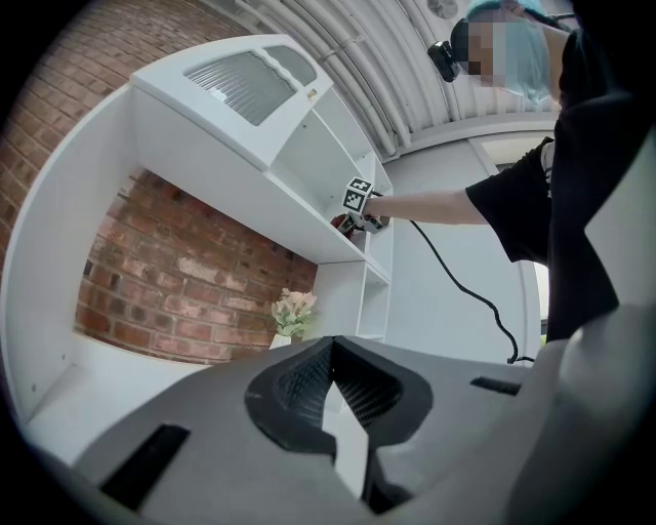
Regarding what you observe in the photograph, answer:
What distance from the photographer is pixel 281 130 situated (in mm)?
248

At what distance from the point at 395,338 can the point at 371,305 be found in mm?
410

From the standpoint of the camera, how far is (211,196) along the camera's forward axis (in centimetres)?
32.1

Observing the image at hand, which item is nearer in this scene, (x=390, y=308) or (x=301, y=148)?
(x=301, y=148)

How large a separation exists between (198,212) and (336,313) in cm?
55.5

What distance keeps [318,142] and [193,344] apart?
0.759 m

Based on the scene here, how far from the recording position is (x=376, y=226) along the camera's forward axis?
45.1 centimetres

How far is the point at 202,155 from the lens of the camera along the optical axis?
7.92 inches

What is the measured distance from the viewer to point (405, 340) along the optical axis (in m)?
0.865

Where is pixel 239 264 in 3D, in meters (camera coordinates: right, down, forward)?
(-0.304, 0.013, 0.483)

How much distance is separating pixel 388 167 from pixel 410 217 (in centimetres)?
152.5

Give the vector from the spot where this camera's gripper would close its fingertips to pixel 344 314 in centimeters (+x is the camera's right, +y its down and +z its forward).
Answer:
(4.4, 12.6, 38.8)

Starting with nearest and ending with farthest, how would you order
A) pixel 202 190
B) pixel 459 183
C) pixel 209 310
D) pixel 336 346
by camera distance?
pixel 336 346
pixel 202 190
pixel 209 310
pixel 459 183

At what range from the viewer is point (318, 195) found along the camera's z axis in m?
0.703

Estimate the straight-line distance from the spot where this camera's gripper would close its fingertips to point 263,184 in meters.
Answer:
0.285

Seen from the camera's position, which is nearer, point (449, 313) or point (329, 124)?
point (329, 124)

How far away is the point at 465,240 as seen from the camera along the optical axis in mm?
845

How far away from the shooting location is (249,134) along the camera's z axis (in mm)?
200

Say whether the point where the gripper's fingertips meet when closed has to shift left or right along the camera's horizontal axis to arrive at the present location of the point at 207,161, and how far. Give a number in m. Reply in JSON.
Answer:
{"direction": "left", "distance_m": 0.234}

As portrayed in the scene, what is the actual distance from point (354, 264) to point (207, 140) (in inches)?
20.31

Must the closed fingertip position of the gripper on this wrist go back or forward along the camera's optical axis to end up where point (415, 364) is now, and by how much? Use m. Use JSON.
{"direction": "back", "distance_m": 0.046}

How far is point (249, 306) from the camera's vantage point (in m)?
0.499

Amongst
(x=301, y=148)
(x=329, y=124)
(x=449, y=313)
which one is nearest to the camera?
(x=301, y=148)

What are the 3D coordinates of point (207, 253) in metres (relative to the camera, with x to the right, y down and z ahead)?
(-0.371, -0.020, 0.403)

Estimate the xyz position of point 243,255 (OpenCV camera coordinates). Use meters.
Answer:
(-0.295, -0.016, 0.495)

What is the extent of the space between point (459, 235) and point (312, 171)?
3.393 feet

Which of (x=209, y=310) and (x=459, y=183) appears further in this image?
(x=459, y=183)
